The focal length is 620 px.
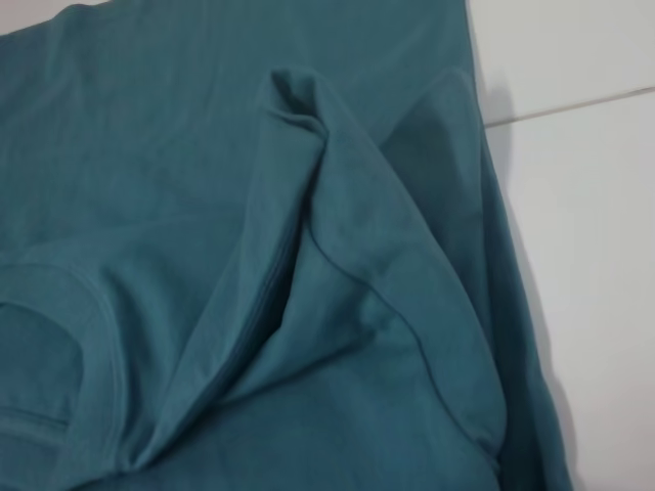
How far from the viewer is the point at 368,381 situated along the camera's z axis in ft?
0.790

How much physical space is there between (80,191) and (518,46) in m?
0.253

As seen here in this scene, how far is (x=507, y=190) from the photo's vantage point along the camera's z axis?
0.276m

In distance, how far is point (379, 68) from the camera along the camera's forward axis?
0.343m

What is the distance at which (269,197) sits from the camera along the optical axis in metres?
0.221

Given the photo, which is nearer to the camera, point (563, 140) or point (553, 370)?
point (553, 370)

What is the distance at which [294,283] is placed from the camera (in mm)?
229

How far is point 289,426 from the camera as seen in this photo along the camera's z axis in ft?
0.792

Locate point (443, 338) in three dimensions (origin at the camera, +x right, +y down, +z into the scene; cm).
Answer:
(4.0, 3.3, 22.8)

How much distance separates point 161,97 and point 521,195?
0.760ft

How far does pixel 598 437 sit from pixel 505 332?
4.8 centimetres

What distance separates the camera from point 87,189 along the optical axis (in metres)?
0.358

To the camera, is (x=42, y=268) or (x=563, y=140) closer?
(x=563, y=140)

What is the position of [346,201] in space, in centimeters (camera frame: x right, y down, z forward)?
(0.5, -1.7, 21.7)

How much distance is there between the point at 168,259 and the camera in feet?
1.016

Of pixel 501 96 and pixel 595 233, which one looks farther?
pixel 501 96

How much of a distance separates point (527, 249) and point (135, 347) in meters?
0.179

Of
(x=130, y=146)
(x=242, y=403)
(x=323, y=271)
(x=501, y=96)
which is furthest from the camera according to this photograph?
(x=130, y=146)

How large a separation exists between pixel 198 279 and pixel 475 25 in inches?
7.93

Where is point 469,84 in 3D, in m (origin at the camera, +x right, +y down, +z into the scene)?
(0.062, -0.075, 0.284)

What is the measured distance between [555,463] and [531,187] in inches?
4.65

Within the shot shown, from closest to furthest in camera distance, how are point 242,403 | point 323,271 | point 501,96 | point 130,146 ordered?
point 323,271
point 242,403
point 501,96
point 130,146

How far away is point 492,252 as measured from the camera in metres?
0.255
